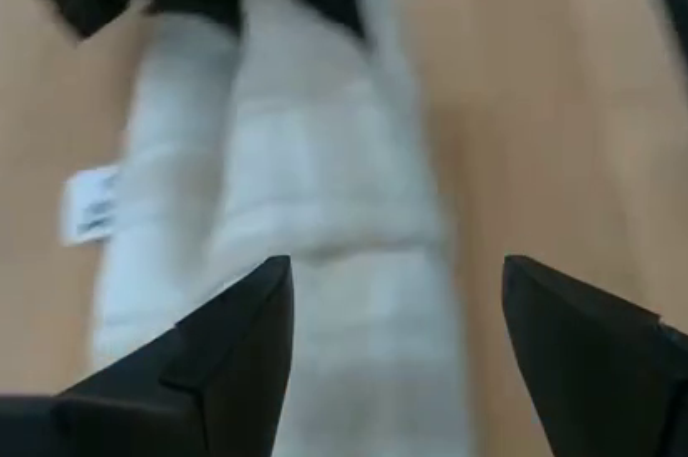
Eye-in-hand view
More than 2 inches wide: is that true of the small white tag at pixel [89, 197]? No
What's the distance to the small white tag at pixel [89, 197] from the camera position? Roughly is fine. Close to 10 inches.
